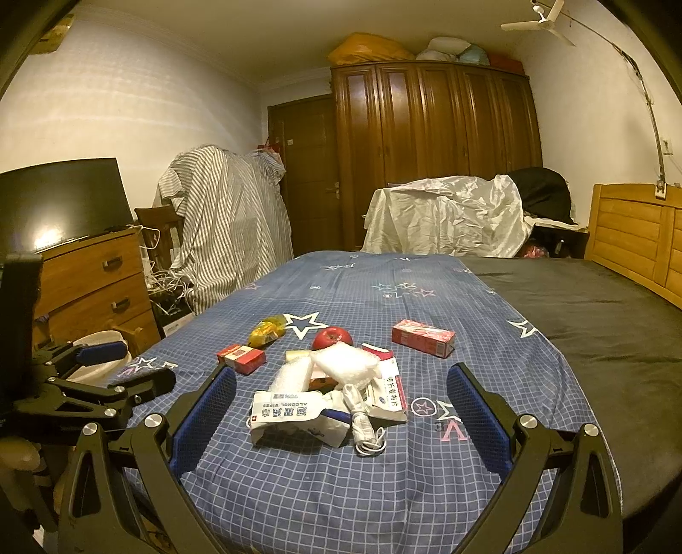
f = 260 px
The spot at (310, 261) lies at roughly 4.3 feet from the camera.
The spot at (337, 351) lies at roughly 1.3 feet from the camera.
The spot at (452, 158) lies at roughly 6.1 feet from the camera.
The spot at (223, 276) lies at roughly 4.8 feet from the camera.
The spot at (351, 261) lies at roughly 4.2 feet from the camera.
